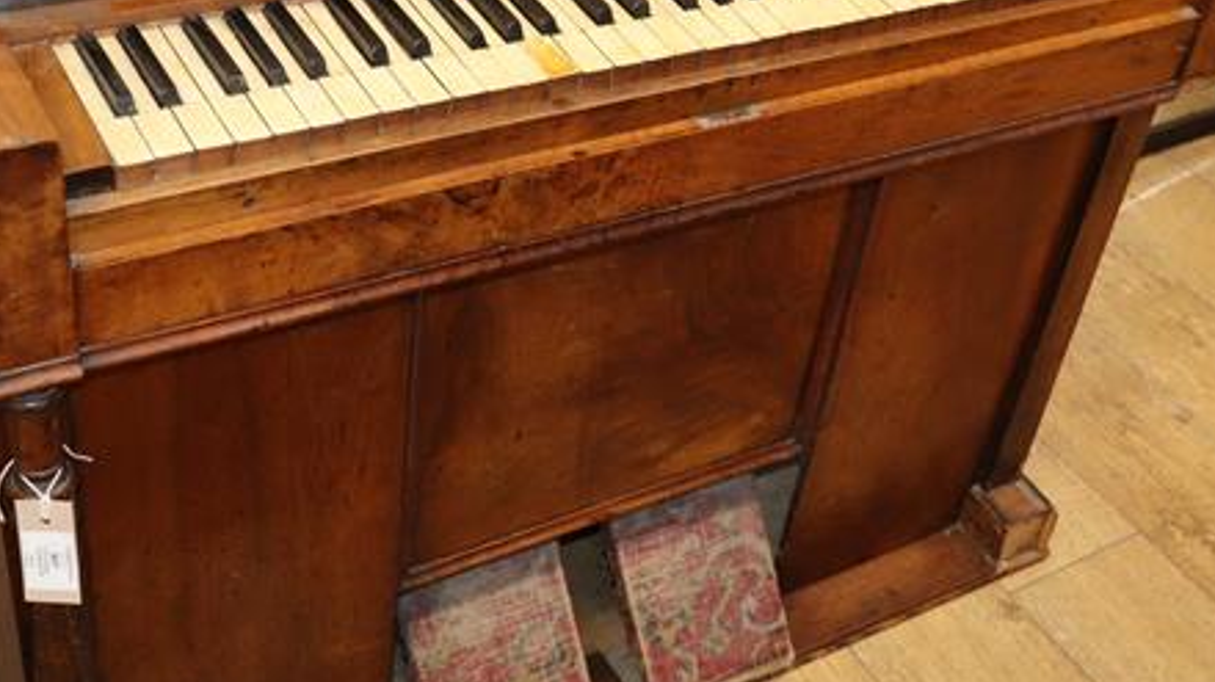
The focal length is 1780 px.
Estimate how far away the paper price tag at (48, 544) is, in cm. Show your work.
Edges: (42, 496), (53, 605)
Physical span ≈ 9.0 cm
Span in the image = √((53 − 42)² + (605 − 496)²) = 110 px
Depth = focal length × physical span ÷ span in the image = 1780 × 9.0 ÷ 110 = 145.6 cm
